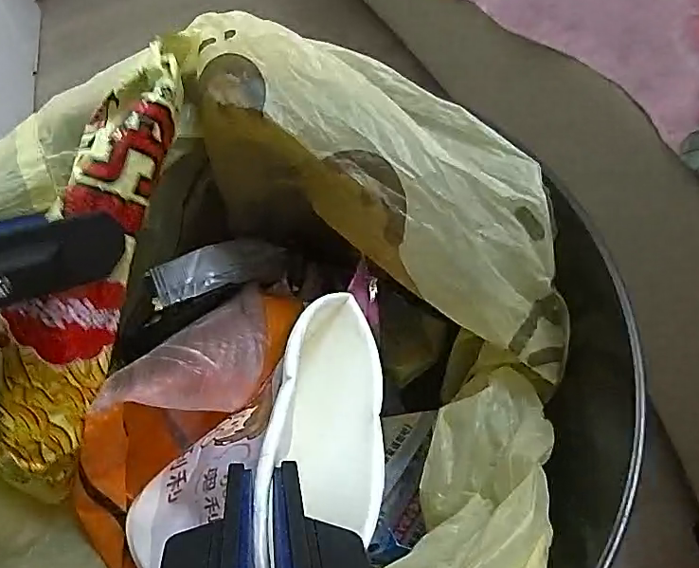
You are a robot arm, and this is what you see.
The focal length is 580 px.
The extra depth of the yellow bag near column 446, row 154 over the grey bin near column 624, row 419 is four centimetres.
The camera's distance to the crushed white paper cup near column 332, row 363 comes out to fifteen centimetres.
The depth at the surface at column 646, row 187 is fifty centimetres.
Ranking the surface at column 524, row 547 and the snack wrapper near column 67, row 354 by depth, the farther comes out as the snack wrapper near column 67, row 354.
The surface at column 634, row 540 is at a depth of fifty-four centimetres.
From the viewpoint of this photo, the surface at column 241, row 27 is seventeen centimetres away.
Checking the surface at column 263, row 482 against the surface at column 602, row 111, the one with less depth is the surface at column 263, row 482.
